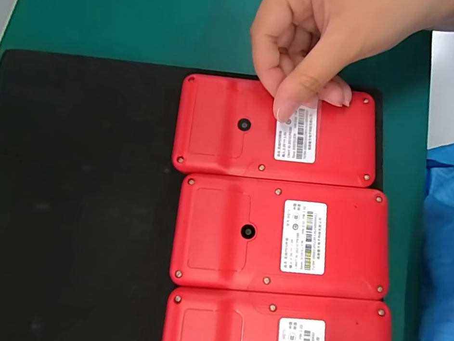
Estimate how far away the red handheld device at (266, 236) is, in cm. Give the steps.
Edge pixels: (175, 228), (388, 246)
True size ≈ 12.0 cm
Size in pixels = √((388 − 175)² + (246 − 228)²) = 214 px
Focal length ≈ 340 px
Depth = focal length × true size / size in pixels = 340 × 12.0 / 214 = 19.1 cm
